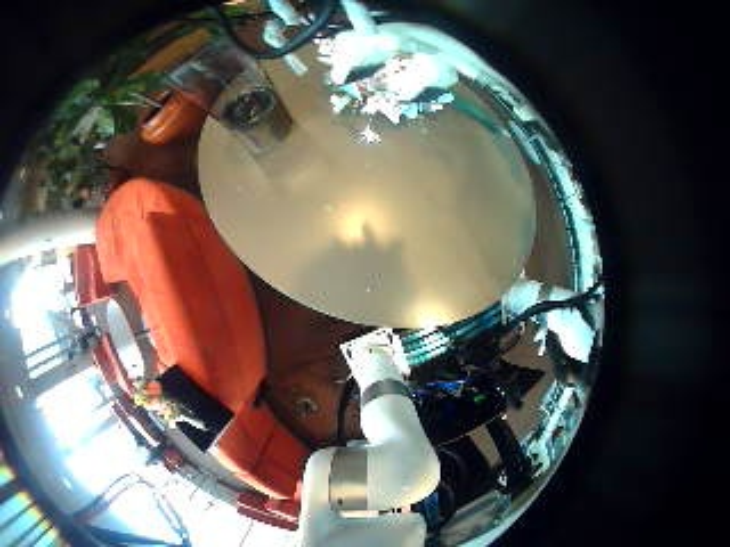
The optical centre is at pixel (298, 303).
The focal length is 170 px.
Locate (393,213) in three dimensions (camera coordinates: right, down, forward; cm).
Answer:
(16.4, -15.5, 24.5)

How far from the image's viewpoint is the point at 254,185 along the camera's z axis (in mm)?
294

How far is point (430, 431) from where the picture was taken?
27.4cm

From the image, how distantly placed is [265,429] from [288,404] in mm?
307

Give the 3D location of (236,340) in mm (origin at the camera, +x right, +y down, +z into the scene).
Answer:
(-323, 197, 864)

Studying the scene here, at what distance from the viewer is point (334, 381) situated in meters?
1.151

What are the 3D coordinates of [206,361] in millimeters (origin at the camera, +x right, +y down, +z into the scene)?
(-393, 251, 666)

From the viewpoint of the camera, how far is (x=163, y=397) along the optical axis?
563mm

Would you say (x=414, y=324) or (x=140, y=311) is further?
(x=140, y=311)

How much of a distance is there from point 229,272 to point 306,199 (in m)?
0.761

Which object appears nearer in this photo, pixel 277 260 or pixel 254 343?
pixel 277 260

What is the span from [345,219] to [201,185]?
0.343 meters

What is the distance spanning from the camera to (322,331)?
3.548 ft

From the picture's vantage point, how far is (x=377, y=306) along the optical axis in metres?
0.292

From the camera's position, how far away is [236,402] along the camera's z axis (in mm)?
822

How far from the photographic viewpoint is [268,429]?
126.1 centimetres

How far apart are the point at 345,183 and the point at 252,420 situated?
4.889 ft

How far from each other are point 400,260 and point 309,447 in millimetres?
1995

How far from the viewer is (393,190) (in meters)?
0.234

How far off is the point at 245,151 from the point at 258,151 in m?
0.035

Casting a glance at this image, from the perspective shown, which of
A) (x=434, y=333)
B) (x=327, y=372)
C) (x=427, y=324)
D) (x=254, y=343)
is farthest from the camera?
(x=327, y=372)

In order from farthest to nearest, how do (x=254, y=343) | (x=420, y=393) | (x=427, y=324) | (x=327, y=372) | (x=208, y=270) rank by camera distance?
(x=327, y=372)
(x=254, y=343)
(x=208, y=270)
(x=420, y=393)
(x=427, y=324)

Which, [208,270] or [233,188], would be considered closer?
[233,188]
